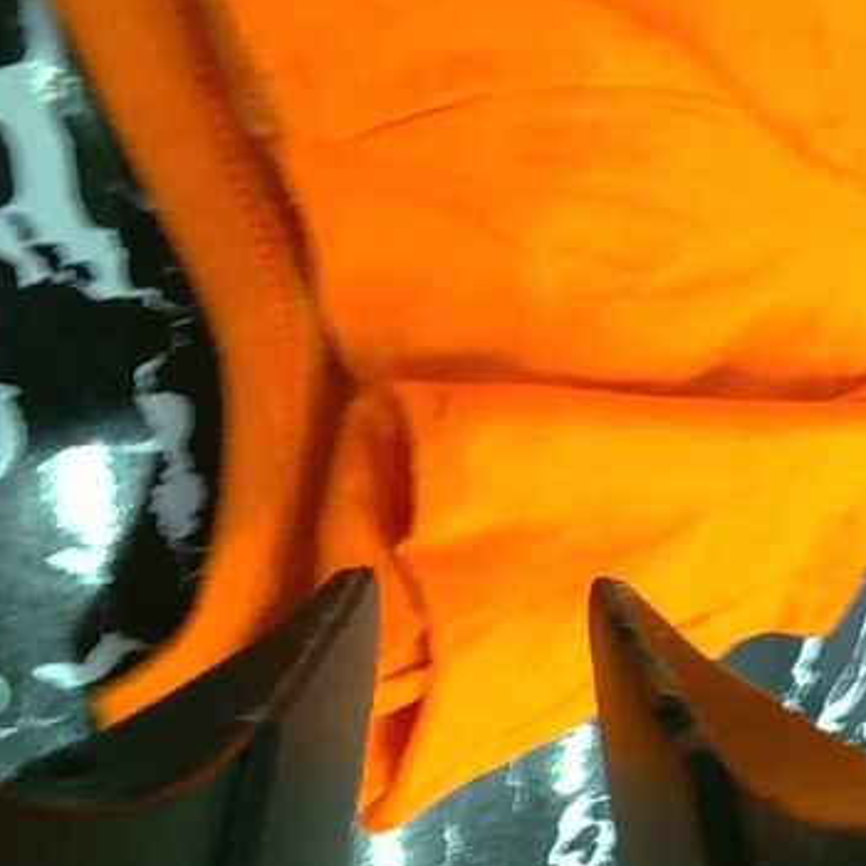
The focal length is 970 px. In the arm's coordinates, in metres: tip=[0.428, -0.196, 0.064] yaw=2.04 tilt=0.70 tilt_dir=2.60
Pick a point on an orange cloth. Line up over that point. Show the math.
Orange cloth: at (694, 236)
Going straight down, the gripper lands at: (390, 518)
Gap right in the picture ≈ 0.076 m
Gap up in the picture ≈ 0.038 m
Picture right, in the arm's axes = (cos(yaw), sin(yaw)) = (cos(2.04), sin(2.04)) = (-0.452, 0.892)
Picture up, in the arm's axes = (-sin(yaw), cos(yaw)) = (-0.892, -0.452)
Move = gap right × picture right + gap up × picture up = 0.076 × (-0.452, 0.892) + 0.038 × (-0.892, -0.452) = (-0.068, 0.051) m
New position = tip + move = (0.428, -0.196) + (-0.068, 0.051) = (0.360, -0.145) m
Length of the move = √((-0.068)² + 0.051²) = 0.085 m
Already lined up (within 0.02 m)? 0.085 ≥ 0.02, so no
